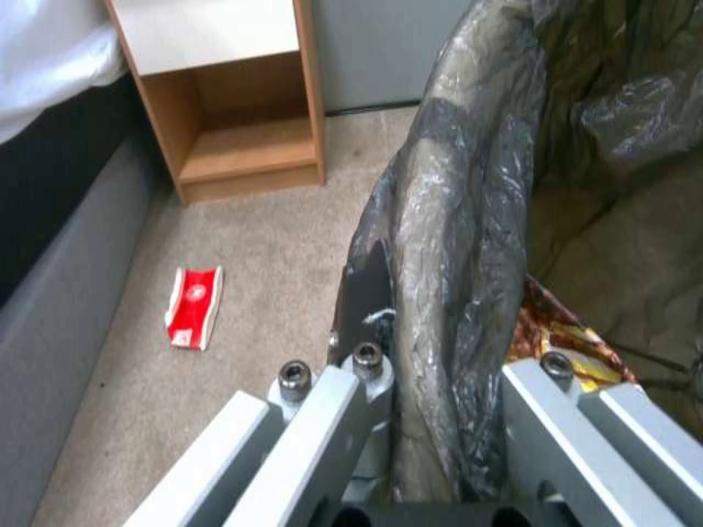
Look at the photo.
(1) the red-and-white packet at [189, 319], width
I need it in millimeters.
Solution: 105mm
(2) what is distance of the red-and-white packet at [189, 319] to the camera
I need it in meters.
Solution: 0.719m
